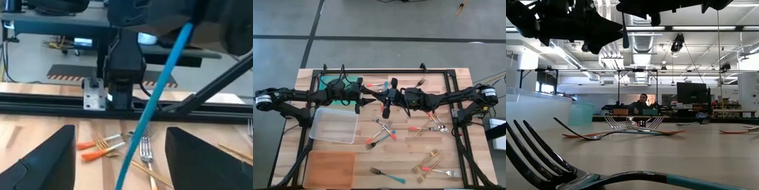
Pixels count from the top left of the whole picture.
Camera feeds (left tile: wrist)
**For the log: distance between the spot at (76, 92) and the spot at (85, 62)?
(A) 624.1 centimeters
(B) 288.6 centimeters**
B

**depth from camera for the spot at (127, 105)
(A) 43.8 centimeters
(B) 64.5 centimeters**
B

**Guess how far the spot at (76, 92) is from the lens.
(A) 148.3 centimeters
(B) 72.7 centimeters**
B

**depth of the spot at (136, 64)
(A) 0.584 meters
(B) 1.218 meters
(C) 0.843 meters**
A

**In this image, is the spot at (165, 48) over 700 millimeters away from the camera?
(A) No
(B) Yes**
B

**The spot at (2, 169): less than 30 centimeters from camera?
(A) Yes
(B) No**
B

